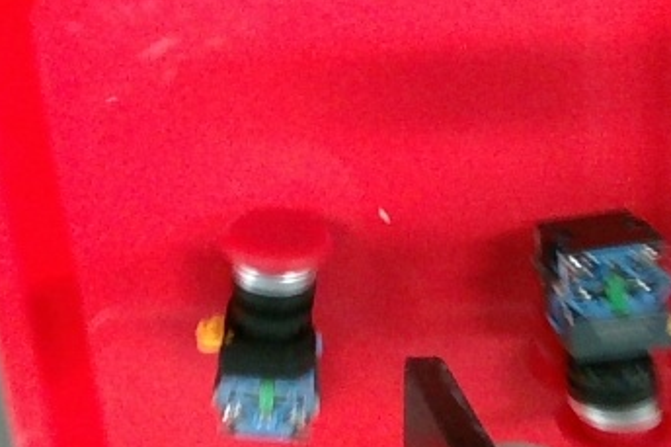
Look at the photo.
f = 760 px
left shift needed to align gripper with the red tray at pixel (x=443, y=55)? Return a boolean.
False

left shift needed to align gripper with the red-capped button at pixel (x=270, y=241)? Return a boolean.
False

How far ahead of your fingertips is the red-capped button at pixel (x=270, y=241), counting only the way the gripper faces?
9.7 cm.

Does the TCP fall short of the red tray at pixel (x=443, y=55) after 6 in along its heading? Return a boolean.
False

